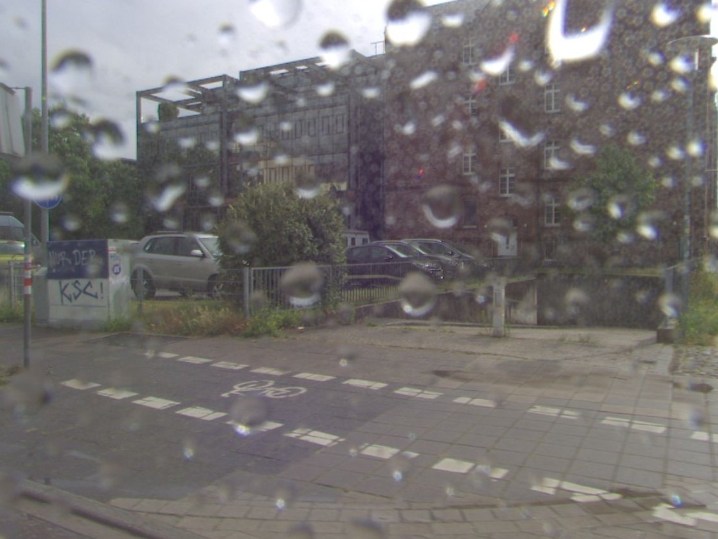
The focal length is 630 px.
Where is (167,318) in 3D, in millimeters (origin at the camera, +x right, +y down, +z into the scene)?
(-3471, 861, 11340)

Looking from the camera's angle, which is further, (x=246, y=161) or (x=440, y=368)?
(x=246, y=161)

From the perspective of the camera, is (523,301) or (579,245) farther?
(579,245)

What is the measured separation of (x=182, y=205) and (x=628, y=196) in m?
41.8

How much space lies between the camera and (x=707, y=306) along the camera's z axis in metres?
12.8

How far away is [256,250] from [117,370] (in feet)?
15.6

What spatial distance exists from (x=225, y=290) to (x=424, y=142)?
124ft

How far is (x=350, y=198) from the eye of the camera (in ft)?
169

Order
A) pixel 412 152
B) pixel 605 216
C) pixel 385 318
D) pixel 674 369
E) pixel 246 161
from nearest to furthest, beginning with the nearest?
1. pixel 674 369
2. pixel 385 318
3. pixel 605 216
4. pixel 412 152
5. pixel 246 161

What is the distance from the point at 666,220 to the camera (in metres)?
40.0

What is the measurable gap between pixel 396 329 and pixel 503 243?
113 feet

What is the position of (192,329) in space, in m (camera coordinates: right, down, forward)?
(-2.83, 0.98, 10.59)

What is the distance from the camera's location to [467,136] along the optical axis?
4655cm

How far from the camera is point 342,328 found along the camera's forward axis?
11867 mm

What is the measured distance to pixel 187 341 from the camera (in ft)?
32.4

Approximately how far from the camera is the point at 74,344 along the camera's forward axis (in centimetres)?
988

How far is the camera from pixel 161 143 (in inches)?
2460

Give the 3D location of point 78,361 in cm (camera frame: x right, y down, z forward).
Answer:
(-382, 120, 850)

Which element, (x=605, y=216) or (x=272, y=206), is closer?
(x=272, y=206)

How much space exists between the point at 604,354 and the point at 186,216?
56.9 metres

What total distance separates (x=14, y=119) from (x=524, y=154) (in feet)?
131

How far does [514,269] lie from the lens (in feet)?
81.2

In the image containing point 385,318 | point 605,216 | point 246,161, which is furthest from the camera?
point 246,161
